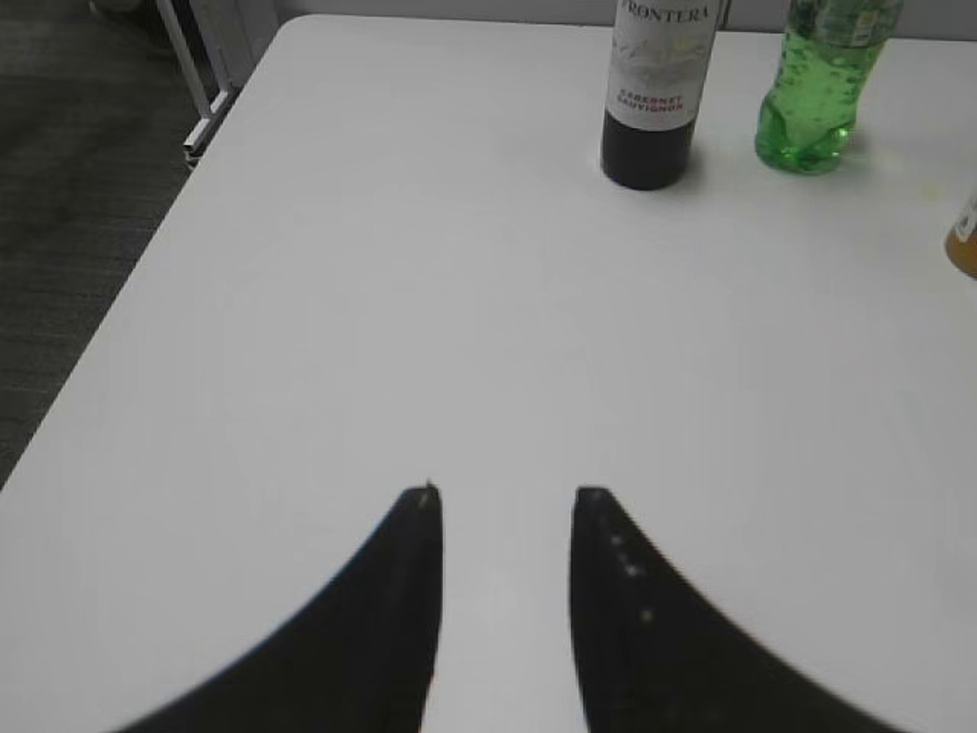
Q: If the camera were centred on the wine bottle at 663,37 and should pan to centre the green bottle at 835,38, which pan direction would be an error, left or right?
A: left
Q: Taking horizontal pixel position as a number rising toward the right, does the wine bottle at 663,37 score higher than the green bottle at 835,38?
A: no
